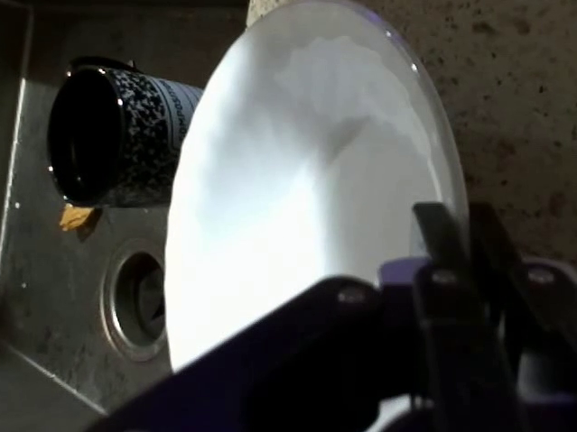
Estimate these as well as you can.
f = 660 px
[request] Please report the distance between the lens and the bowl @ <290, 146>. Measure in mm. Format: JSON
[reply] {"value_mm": 244}
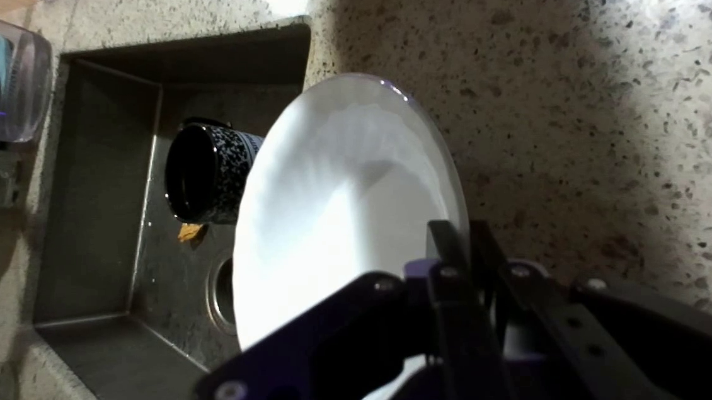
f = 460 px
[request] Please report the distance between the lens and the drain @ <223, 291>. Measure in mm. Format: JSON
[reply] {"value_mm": 634}
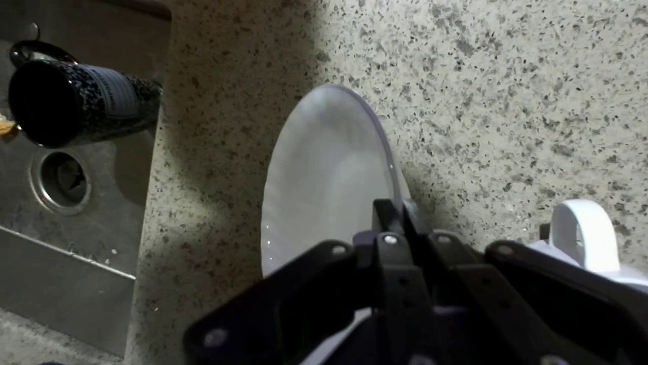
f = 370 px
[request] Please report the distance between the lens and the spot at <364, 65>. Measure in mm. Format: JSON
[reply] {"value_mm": 297}
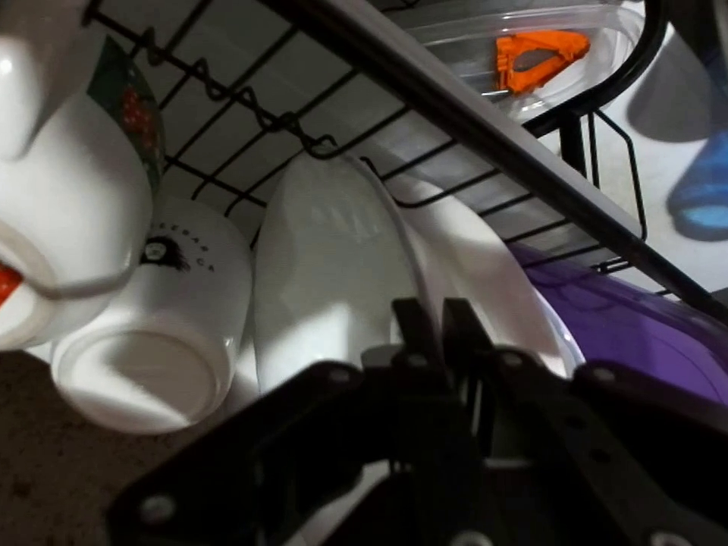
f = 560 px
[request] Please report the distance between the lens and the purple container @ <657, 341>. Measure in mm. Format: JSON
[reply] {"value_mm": 257}
